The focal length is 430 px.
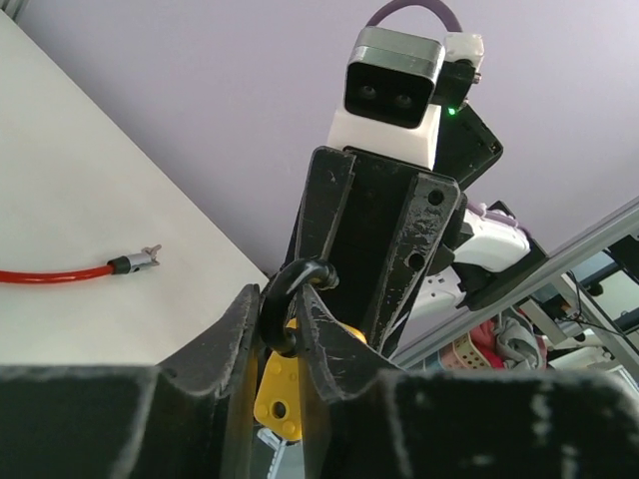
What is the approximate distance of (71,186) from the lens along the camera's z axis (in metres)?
0.587

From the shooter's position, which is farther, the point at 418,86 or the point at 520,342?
the point at 520,342

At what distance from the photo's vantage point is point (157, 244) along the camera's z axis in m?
0.646

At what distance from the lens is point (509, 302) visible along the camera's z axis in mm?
798

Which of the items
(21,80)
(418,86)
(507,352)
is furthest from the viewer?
(507,352)

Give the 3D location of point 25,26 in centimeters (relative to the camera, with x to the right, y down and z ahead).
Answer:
(-57.0, -41.4, 78.0)

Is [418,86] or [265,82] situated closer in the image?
[418,86]

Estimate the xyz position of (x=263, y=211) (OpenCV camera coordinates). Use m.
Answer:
(-0.113, -0.056, 0.844)

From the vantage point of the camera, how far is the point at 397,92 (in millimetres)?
204

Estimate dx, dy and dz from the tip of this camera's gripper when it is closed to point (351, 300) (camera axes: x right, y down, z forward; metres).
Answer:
(0.030, 0.012, 0.063)

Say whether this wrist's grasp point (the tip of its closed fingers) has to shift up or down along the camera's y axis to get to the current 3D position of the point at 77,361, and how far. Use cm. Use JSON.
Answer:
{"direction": "down", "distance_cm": 11.2}

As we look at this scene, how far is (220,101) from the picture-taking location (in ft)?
2.560

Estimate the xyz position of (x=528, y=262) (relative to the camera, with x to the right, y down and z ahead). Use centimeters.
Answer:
(25.3, 2.9, 54.3)

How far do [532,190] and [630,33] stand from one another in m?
0.250

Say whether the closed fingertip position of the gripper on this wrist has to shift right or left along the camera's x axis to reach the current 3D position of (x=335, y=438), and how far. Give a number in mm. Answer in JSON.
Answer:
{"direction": "right", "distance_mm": 17}

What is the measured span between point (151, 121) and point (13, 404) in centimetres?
87.3

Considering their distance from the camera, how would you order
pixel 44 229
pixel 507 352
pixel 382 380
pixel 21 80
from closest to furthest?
pixel 382 380 → pixel 44 229 → pixel 21 80 → pixel 507 352

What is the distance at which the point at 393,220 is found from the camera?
21.5 centimetres

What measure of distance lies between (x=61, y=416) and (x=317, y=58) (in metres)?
0.769

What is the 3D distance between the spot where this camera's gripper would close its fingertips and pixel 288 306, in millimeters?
13

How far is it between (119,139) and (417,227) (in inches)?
27.57

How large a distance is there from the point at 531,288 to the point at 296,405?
28.81 inches

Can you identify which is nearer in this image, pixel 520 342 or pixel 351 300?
pixel 351 300

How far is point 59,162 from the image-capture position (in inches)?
23.58

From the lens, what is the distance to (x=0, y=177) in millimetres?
504

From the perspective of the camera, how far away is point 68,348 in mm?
436

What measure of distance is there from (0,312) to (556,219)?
0.807 m
